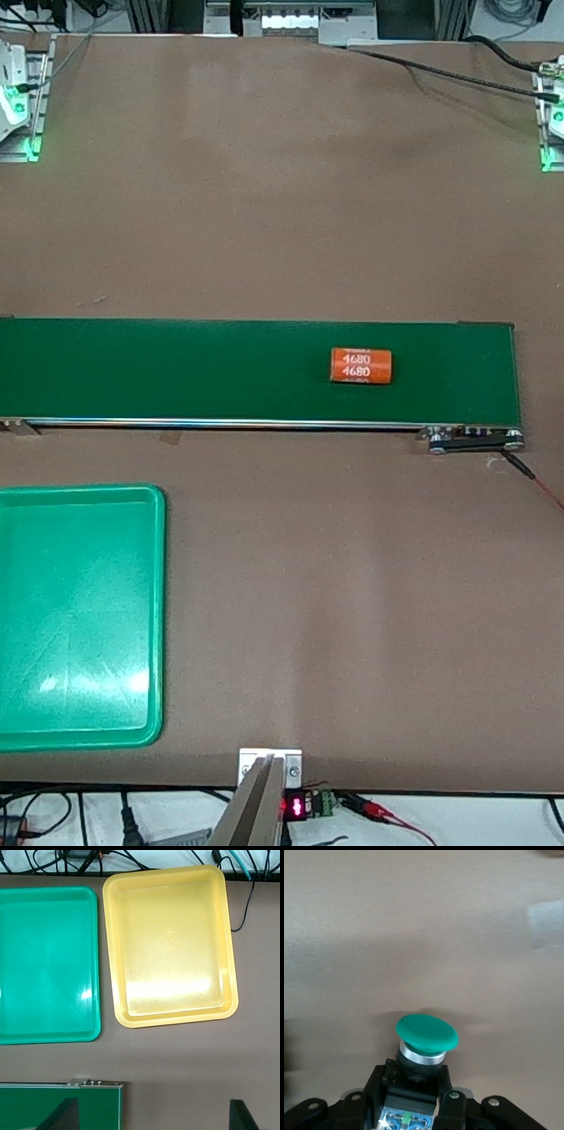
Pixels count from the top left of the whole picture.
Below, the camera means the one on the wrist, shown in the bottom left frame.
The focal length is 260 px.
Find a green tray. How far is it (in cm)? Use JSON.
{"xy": [39, 894], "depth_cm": 56.4}
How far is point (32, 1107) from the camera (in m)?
0.502
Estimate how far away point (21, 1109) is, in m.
0.501
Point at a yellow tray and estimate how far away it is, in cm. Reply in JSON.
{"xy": [166, 875], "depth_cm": 55.1}
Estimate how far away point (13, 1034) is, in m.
0.568
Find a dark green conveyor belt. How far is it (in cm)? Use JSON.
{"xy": [38, 1116], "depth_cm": 50.2}
